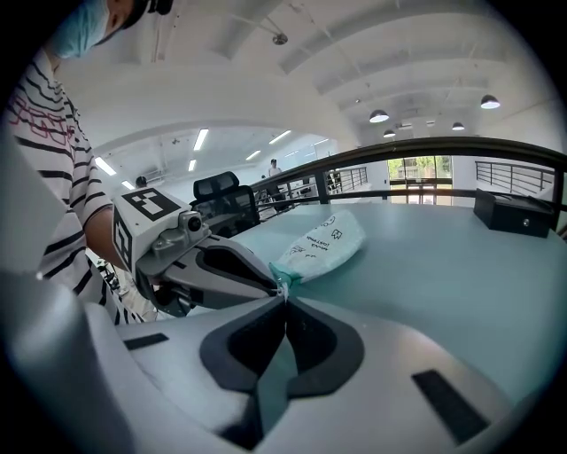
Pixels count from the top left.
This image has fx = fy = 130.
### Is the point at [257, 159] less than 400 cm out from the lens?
no

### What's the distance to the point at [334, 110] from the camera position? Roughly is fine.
356 cm

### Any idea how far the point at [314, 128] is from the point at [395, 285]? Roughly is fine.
430 cm

